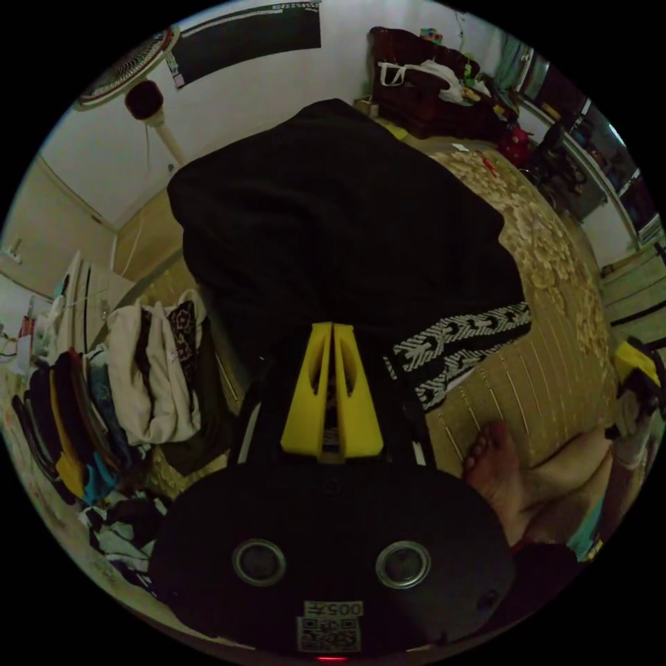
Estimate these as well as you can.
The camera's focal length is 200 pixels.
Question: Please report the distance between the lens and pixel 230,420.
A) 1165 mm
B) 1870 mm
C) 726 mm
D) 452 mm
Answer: D

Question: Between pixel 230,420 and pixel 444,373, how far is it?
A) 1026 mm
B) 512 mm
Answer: B

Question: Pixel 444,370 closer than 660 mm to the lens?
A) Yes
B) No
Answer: A

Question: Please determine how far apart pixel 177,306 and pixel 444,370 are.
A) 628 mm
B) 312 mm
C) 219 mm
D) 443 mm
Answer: A

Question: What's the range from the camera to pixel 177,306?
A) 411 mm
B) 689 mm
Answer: A

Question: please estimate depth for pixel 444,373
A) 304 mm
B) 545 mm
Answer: A

